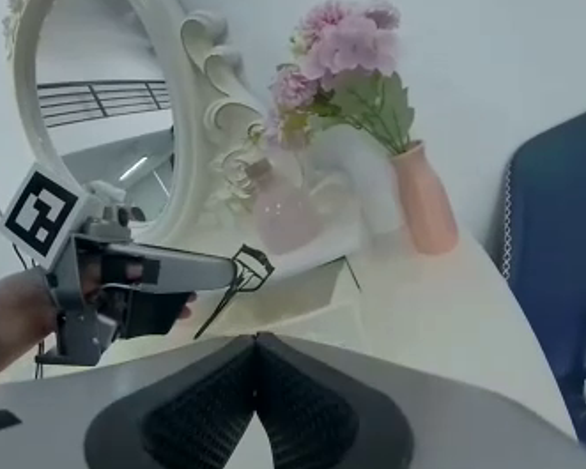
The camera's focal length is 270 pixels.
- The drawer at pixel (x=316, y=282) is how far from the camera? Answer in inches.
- 12.1 inches
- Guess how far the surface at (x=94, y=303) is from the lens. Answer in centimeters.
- 17.7 centimeters
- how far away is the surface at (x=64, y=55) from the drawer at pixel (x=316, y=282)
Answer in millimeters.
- 690 millimeters
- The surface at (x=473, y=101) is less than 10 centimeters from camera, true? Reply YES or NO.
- NO
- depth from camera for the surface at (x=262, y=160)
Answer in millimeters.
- 293 millimeters
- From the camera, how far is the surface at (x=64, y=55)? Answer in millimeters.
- 385 millimeters
